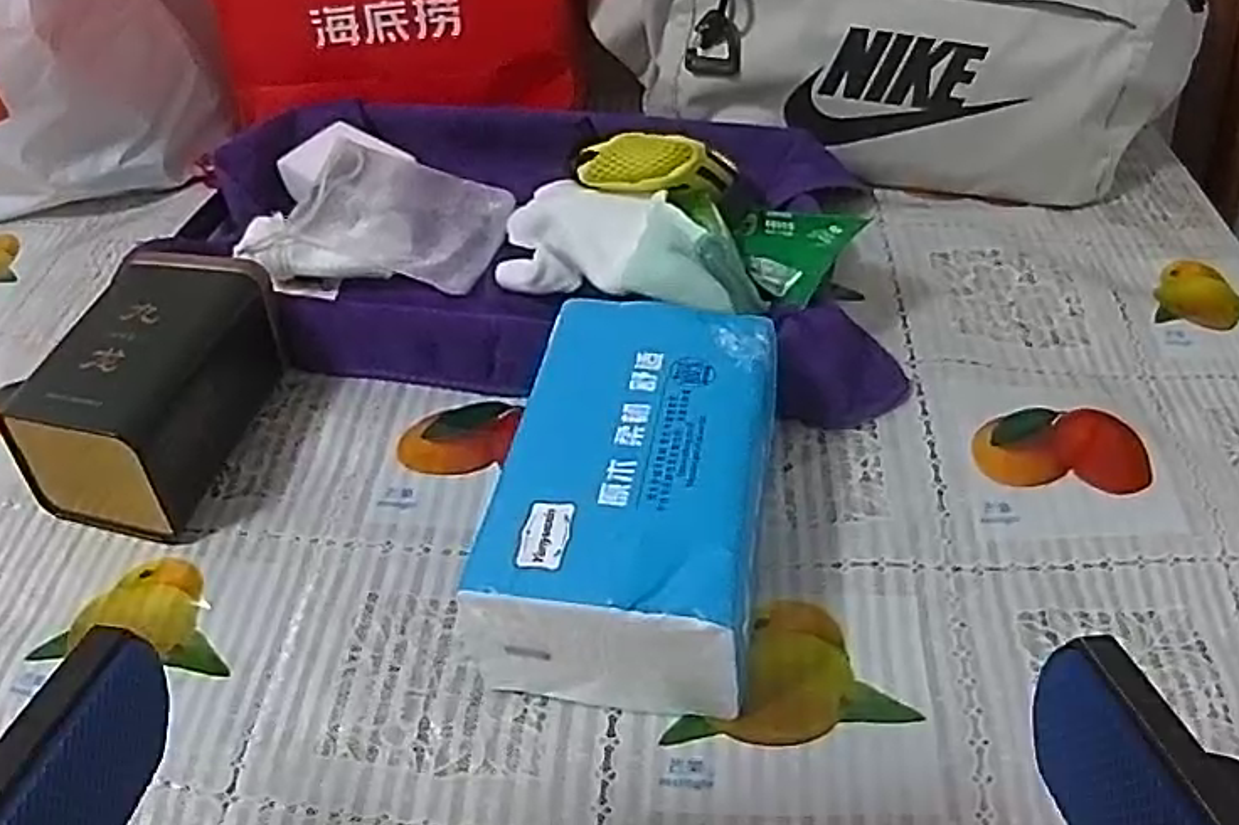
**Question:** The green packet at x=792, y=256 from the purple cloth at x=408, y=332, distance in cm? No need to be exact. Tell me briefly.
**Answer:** Around 18 cm.

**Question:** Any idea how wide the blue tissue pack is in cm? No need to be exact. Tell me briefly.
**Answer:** Roughly 9 cm.

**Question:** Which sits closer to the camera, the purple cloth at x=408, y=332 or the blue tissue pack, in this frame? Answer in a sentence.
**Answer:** Pretty sure it's the blue tissue pack.

